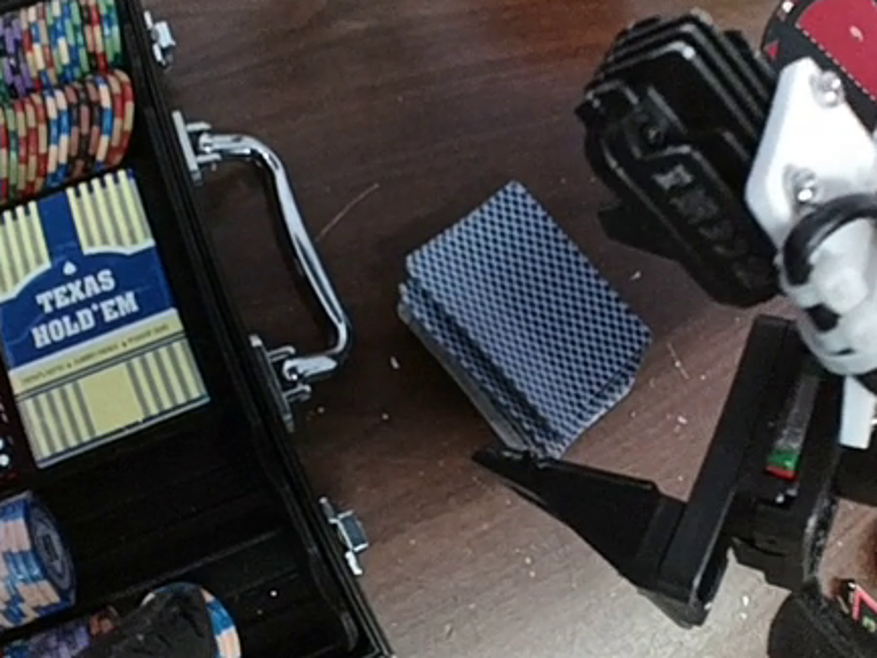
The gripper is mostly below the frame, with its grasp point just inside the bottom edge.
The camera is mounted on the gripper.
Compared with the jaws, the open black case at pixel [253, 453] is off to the left.
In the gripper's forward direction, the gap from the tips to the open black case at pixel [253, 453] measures 4.2 inches.
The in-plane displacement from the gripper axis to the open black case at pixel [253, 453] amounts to 3.1 inches to the left and 2.0 inches down.
